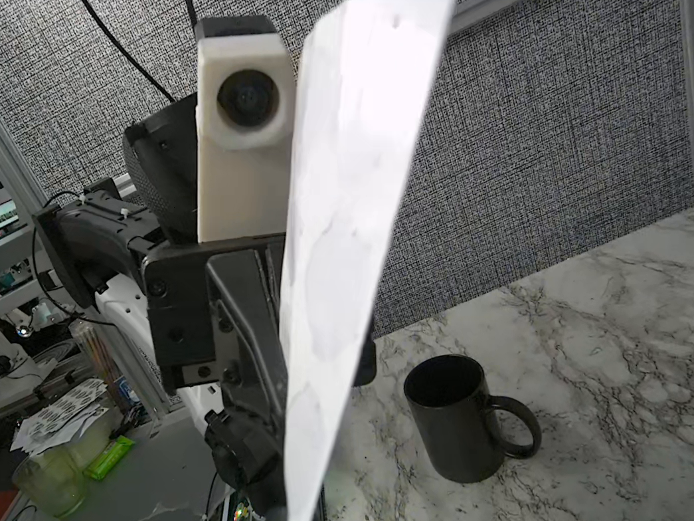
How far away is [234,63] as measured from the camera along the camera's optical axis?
0.15 metres

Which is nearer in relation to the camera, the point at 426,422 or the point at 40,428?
the point at 426,422

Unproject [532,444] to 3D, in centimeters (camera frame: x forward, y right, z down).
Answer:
(47.2, 18.5, 17.6)

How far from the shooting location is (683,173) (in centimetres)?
85.8

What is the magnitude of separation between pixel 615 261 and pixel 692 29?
343 millimetres

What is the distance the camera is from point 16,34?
0.64m

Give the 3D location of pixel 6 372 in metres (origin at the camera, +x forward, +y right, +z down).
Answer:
(1.192, -1.013, 0.310)

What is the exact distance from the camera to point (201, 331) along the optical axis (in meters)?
0.18

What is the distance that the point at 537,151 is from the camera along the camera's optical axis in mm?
815

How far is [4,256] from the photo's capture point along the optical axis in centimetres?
78.4

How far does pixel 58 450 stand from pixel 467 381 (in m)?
0.67

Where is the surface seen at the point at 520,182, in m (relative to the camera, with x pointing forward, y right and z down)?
(0.828, 0.294, -0.124)

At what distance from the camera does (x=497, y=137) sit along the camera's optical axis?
800 mm

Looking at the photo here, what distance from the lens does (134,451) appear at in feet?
2.55

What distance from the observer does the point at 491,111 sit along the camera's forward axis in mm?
784

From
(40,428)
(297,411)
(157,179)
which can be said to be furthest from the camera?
(40,428)

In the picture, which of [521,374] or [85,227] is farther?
[521,374]

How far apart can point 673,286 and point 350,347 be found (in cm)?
72.8

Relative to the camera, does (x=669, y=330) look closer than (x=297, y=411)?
No

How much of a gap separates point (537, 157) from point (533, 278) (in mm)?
194

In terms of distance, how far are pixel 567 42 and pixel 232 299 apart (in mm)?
785

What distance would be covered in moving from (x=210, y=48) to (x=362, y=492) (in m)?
0.50

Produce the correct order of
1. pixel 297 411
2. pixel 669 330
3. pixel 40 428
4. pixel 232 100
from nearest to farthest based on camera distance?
pixel 297 411, pixel 232 100, pixel 669 330, pixel 40 428
